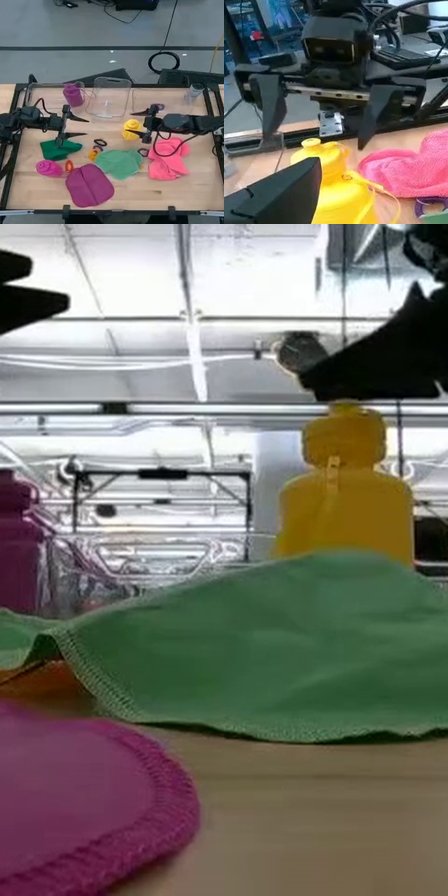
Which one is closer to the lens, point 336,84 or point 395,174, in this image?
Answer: point 336,84
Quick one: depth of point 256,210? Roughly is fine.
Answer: about 62 mm
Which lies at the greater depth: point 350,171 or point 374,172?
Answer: point 374,172
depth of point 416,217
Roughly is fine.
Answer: about 338 mm
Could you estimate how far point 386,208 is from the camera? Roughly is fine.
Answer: about 371 mm
